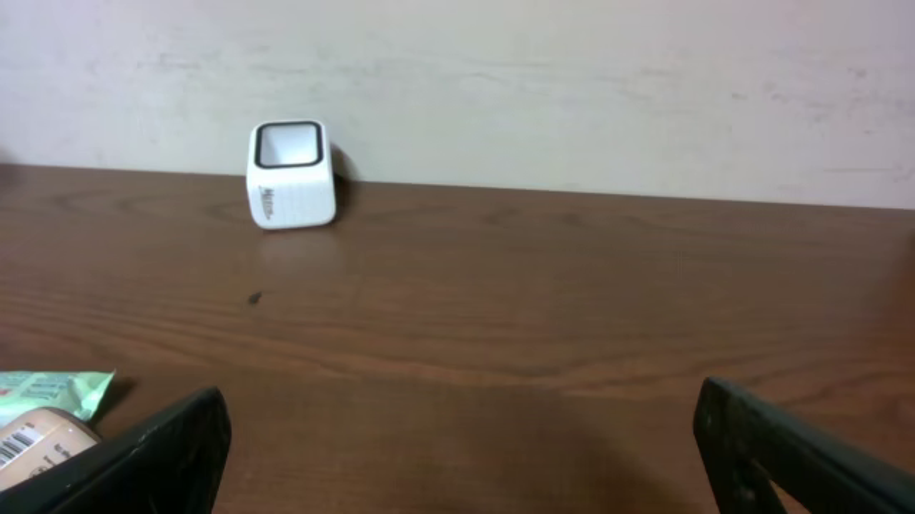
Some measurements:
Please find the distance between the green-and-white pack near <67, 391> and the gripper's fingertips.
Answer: roughly 29.8 cm
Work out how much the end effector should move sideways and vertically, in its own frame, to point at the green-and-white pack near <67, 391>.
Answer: left 23.3 cm; down 11.9 cm
